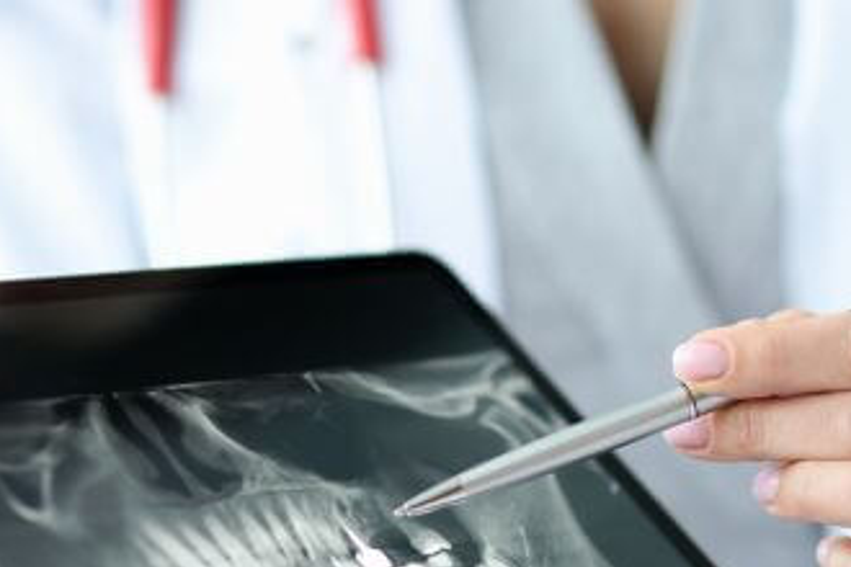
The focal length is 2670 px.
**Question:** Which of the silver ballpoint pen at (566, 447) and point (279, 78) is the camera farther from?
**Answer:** Point (279, 78), by depth.

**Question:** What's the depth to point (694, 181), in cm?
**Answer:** It's 90.9 cm away.

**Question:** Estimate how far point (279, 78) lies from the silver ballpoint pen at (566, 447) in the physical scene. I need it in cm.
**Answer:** It's about 30.4 cm.

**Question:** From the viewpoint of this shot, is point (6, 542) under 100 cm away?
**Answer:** Yes

